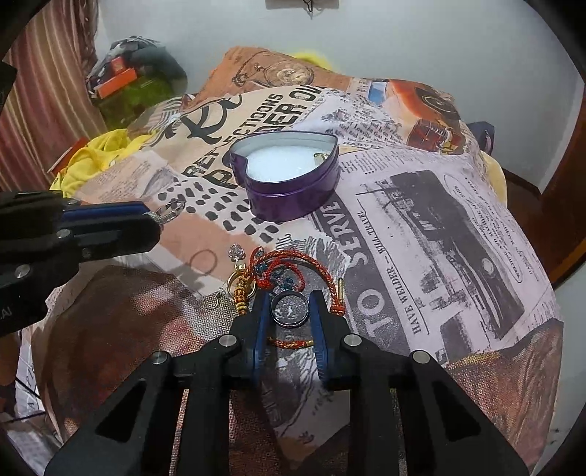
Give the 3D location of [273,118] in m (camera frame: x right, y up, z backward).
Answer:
(-0.017, 0.167, -0.274)

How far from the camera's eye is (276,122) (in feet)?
0.88

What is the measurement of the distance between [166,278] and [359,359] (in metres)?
0.12

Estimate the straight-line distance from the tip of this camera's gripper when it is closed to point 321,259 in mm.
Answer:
36

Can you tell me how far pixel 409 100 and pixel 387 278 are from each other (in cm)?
56.4

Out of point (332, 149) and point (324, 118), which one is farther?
point (324, 118)

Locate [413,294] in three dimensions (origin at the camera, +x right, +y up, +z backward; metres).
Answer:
(0.075, -0.030, -0.115)

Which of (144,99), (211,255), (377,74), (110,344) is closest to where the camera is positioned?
(110,344)

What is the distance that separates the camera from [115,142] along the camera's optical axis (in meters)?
0.48

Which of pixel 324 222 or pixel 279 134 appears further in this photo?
pixel 279 134

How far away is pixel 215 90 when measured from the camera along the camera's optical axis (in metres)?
0.48

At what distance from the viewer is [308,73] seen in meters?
0.47

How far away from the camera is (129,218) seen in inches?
3.34

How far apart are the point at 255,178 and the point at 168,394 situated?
0.478 ft

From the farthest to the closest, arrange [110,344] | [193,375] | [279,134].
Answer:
[279,134]
[110,344]
[193,375]

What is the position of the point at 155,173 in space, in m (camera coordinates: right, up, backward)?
(-0.131, 0.069, -0.195)

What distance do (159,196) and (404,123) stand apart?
341 millimetres

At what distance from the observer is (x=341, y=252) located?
5.58 inches

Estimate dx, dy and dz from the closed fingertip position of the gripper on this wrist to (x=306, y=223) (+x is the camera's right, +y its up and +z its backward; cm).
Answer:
(1.4, 5.0, -3.4)

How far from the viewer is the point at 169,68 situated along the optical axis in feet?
3.57

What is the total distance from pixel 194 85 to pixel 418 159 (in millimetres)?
1740

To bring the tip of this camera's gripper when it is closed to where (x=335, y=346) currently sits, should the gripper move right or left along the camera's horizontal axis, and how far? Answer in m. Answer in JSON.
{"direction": "right", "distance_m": 0.017}

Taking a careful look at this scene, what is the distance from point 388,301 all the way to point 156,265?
0.15 meters

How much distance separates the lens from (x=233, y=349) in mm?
73

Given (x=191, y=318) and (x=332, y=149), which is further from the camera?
(x=332, y=149)

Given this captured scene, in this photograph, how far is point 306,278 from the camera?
0.439 ft

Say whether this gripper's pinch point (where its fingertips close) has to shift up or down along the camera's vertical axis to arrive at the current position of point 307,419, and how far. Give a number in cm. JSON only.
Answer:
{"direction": "down", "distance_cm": 4.3}
